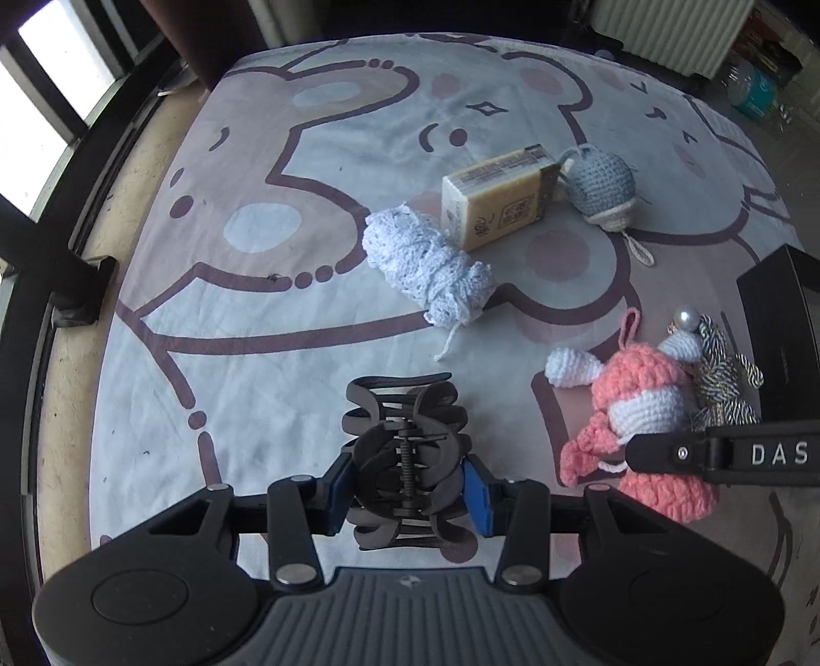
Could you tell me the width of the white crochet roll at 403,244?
~4.0cm.
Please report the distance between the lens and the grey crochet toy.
~20.6cm.
